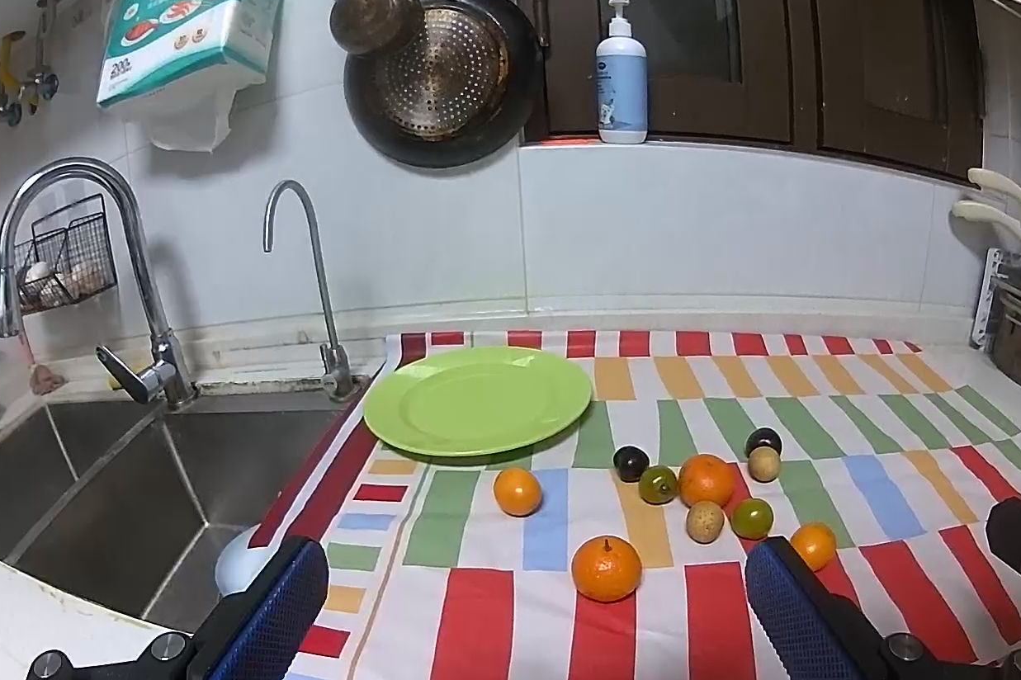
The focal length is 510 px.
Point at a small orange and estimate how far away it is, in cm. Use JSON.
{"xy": [604, 566], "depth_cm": 26.9}
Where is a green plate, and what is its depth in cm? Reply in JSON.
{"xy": [493, 399], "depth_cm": 50.8}
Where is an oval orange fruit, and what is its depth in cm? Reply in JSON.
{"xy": [705, 477], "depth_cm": 33.3}
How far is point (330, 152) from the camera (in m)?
0.533
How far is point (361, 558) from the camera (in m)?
0.317
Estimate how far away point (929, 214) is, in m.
0.531
